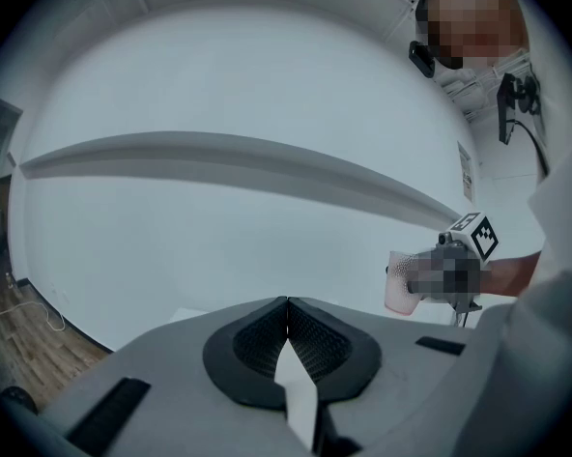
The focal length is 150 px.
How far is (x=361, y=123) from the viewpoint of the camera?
21.41 inches

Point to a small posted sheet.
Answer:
(464,170)

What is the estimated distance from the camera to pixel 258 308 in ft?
0.295

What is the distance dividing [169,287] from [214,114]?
787 millimetres

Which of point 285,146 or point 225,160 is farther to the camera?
point 225,160

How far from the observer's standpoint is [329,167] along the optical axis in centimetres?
62.6

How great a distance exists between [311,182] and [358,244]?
419mm

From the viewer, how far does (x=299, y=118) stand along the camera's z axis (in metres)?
0.489

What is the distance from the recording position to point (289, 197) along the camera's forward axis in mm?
658

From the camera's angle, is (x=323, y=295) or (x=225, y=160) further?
(x=323, y=295)

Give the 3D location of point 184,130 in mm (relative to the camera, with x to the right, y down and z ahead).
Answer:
(-375, -358, 412)

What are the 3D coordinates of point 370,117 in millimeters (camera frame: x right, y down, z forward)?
(416, -550, 553)

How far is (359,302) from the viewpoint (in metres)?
0.763

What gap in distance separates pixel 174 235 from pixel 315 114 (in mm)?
806

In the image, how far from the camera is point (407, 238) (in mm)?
813

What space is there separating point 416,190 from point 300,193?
2.154 feet

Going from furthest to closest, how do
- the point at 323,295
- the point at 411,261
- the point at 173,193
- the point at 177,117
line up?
the point at 323,295
the point at 173,193
the point at 177,117
the point at 411,261

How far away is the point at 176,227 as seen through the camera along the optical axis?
57.3 centimetres
